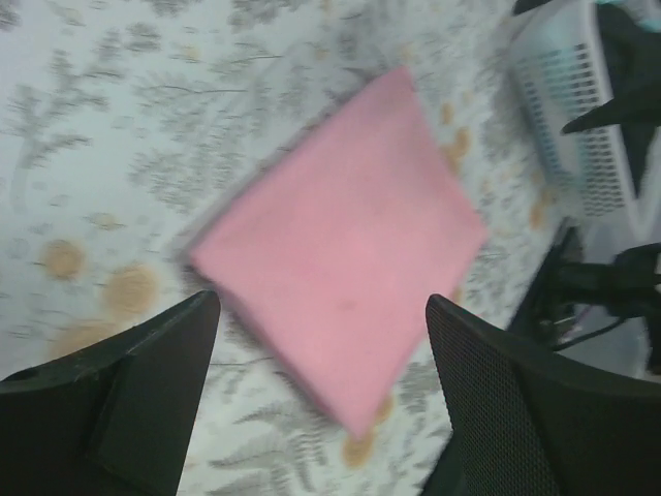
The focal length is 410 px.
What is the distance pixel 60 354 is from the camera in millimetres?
212

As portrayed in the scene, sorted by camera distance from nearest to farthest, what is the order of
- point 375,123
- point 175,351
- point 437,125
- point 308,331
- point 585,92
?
point 175,351, point 308,331, point 375,123, point 437,125, point 585,92

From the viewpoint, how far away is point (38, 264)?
0.671 feet

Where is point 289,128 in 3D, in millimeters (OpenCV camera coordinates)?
(-24, -91, 301)

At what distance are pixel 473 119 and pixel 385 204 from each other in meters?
0.200

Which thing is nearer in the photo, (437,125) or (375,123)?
(375,123)

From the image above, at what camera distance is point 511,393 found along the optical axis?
81 millimetres

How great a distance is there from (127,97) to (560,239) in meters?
0.632

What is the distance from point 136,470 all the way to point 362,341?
0.248 meters

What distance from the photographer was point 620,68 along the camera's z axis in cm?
46.2

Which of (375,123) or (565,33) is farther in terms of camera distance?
(565,33)

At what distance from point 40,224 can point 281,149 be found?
0.158 meters

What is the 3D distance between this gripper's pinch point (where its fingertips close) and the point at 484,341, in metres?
0.067

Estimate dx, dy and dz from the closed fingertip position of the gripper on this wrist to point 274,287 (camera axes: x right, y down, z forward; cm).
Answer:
(-3.2, 0.7, 12.8)

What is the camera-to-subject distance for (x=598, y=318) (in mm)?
742

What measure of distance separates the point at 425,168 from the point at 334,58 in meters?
0.128

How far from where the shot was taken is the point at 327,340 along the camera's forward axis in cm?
30.2

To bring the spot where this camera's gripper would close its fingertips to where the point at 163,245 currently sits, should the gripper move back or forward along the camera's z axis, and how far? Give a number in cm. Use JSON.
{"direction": "forward", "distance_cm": 9.5}

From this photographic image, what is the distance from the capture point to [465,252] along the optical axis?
0.420m

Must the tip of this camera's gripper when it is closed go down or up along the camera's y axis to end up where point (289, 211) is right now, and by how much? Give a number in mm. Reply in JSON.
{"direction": "up", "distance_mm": 47}

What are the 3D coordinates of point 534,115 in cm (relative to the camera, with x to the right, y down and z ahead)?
(28.2, -18.1, 53.4)

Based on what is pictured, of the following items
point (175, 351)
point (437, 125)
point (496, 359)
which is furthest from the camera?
point (437, 125)

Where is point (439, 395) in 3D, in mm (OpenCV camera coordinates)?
(125, 153, 431)

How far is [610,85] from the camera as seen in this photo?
46.7 cm

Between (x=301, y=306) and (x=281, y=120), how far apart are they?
5.34 inches

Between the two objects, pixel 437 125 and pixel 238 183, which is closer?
pixel 238 183

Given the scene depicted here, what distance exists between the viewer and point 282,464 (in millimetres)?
304
